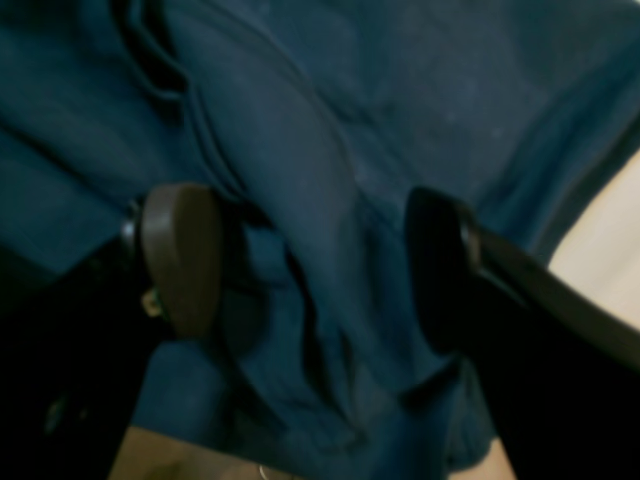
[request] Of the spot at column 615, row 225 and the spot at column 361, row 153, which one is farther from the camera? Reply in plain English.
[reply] Seen from the camera, of the spot at column 361, row 153 and the spot at column 615, row 225 the further one is the spot at column 615, row 225.
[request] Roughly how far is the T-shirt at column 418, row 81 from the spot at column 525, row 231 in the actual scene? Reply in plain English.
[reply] Between the T-shirt at column 418, row 81 and the spot at column 525, row 231, the distance is 6.4 centimeters.
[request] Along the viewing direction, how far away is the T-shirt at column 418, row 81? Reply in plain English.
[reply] The distance between the lens and the T-shirt at column 418, row 81 is 12.0 centimeters.
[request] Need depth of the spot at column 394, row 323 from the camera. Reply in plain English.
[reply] Measured from the camera, the spot at column 394, row 323 is 11.8 centimeters away.
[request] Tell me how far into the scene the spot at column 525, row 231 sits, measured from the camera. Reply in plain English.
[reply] The distance from the camera to the spot at column 525, row 231 is 13.0 centimeters.
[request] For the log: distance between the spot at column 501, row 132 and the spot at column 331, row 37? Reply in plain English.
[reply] Going straight from the spot at column 501, row 132 to the spot at column 331, row 37 covers 6.7 centimeters.
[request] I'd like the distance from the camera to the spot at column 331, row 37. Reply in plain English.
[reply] The distance from the camera to the spot at column 331, row 37 is 11.3 centimeters.
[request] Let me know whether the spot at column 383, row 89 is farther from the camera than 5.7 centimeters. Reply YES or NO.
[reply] YES
